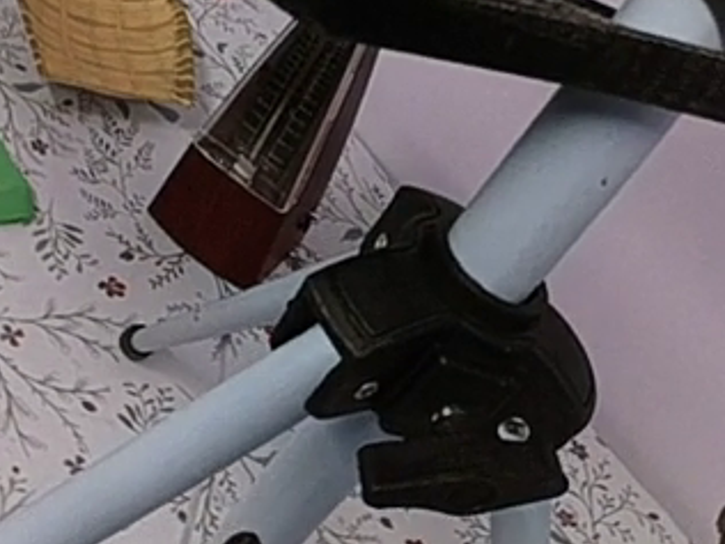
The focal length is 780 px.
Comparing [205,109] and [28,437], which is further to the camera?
[205,109]

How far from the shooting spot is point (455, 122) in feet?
2.252

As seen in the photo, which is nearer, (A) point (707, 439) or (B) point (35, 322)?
(B) point (35, 322)

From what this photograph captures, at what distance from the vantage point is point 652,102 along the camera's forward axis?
100 mm

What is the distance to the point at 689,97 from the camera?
0.321ft

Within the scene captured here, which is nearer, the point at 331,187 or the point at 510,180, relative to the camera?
the point at 510,180

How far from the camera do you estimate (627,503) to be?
21.75 inches

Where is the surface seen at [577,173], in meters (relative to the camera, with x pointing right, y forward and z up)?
(0.033, 0.118, 0.015)

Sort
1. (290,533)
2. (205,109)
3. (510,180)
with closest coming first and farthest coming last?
(510,180), (290,533), (205,109)

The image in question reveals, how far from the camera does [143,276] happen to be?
485 millimetres

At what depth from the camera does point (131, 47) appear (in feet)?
2.097

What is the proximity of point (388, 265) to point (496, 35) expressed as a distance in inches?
1.71

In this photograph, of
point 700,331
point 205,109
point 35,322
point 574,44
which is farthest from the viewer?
point 205,109

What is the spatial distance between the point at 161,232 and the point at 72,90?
0.154 meters

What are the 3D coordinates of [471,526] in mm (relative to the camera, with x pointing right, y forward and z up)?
(64, 469, -160)

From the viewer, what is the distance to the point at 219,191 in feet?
1.632

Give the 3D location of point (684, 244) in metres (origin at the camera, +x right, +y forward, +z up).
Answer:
(0.241, 0.553, 0.017)

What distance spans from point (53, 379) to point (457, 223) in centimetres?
32.7

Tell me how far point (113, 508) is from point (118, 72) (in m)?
0.519

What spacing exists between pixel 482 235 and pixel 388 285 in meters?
0.018

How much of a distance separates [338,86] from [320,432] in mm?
338

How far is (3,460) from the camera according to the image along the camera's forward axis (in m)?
0.348

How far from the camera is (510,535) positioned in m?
0.154
